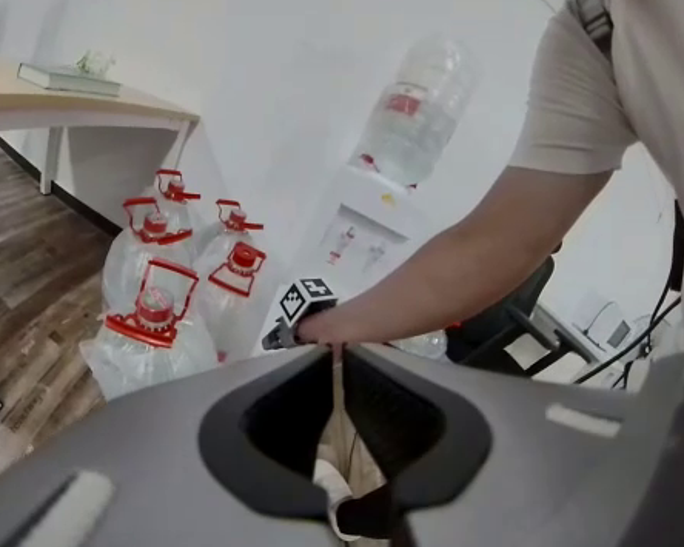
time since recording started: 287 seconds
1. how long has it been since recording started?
it's been 287 seconds since recording started.
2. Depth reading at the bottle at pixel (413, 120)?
Seen from the camera, the bottle at pixel (413, 120) lies at a depth of 57.0cm.
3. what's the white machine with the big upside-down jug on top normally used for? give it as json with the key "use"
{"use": "dispensing drinking water"}
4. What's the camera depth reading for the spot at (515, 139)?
The spot at (515, 139) appears at a camera distance of 81.1cm.
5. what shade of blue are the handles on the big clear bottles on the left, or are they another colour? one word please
red
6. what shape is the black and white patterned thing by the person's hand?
it's shaped like a cube.
